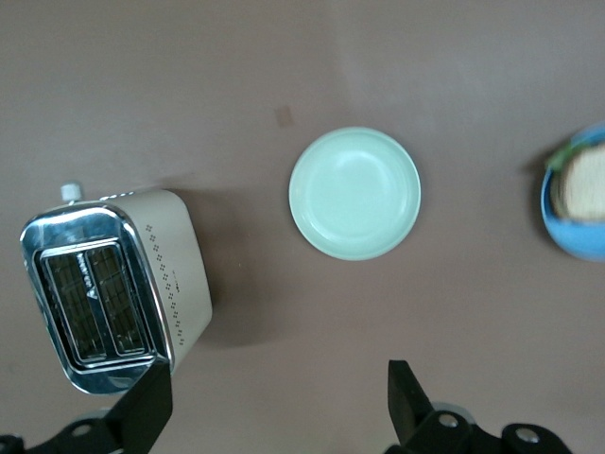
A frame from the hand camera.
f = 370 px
Input: What's the horizontal offset of the mint green plate at (354, 182) from the tool tip in this view? (Unit: meters) Answer in JSON. Use signs: + is right.
Output: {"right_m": 0.085}
Input: how far left or right do the fingers have to go to be in line with the toaster at (114, 265)
(Unit: meters) Answer in JSON. Count right as positive.
Output: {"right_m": -0.227}
Input: Per the end effector's camera, does it need to go up or down to point at the mint green plate at (354, 182)? Answer in JSON.
Output: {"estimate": "up"}
